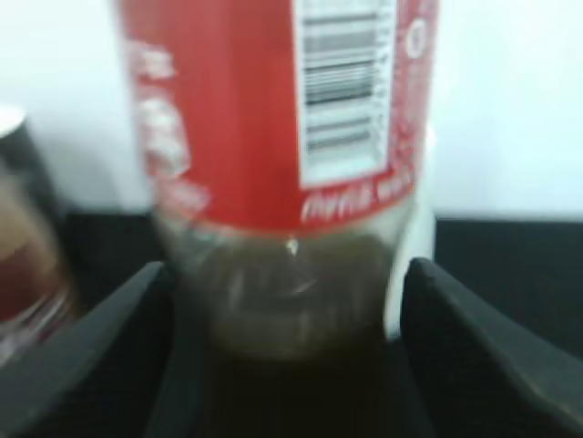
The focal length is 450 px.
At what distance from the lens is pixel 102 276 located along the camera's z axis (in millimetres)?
328

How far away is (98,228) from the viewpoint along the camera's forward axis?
1.262ft

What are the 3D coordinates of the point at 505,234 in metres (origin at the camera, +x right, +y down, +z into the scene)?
(0.155, 0.024, 0.329)

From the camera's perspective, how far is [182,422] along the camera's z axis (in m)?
0.224

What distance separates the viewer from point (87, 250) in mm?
358

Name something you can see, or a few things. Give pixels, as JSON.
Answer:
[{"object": "cola", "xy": [283, 164]}]

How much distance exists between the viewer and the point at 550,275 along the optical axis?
28.9 centimetres

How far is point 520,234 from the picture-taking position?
0.328 metres

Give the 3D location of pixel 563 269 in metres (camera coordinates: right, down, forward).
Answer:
(0.175, 0.044, 0.293)

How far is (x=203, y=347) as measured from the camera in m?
0.266

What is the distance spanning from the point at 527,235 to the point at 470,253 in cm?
5.0

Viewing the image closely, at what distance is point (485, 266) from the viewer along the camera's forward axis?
301mm
